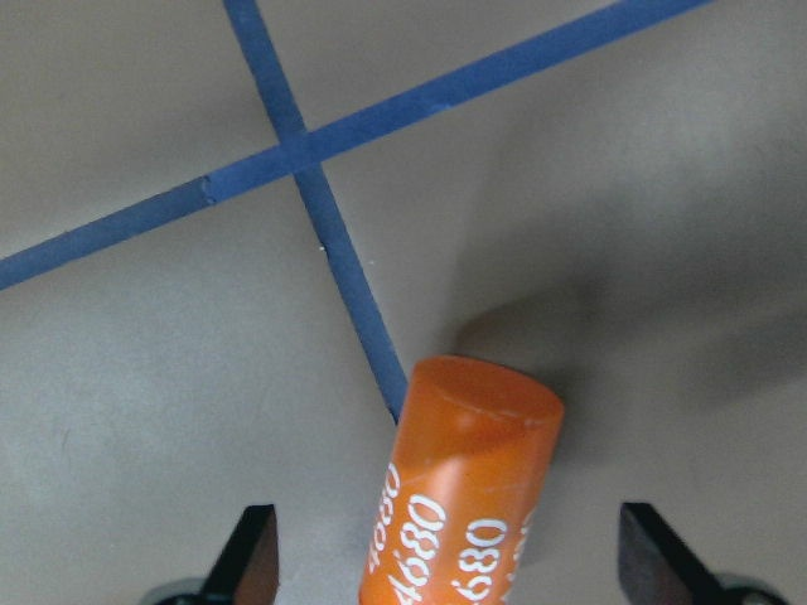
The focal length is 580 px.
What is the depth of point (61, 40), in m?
0.191
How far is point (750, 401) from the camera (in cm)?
19.1
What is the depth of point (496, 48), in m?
0.179
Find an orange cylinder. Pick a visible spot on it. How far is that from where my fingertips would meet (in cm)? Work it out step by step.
Where the fingertips would meet: at (451, 514), depth ≈ 16.0 cm
Orange cylinder: at (481, 425), depth ≈ 15.7 cm
Ahead = object depth - fingertip depth = 15.7 - 16.0 = -0.3 cm
Right of the fingertips ≈ 0.8 cm
Down from the fingertips ≈ -2.5 cm
Straight-line distance = √(ahead² + right² + down²) = √((-0.3)² + 0.8² + (-2.5)²) = 2.6 cm
